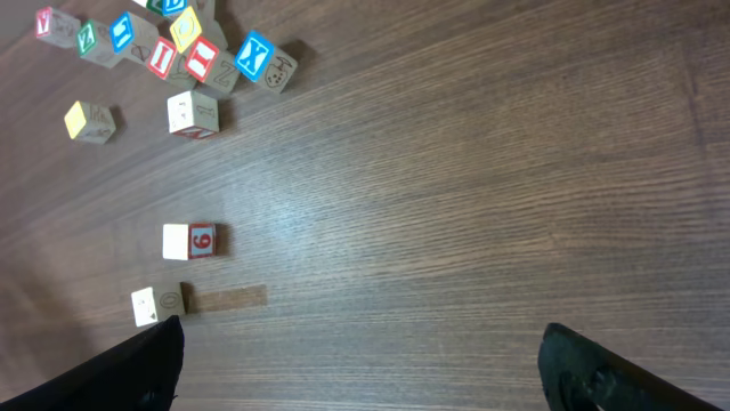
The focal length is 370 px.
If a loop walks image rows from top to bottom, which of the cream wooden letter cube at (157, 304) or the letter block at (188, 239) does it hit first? The letter block
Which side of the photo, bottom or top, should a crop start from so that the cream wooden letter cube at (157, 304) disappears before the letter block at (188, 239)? Bottom
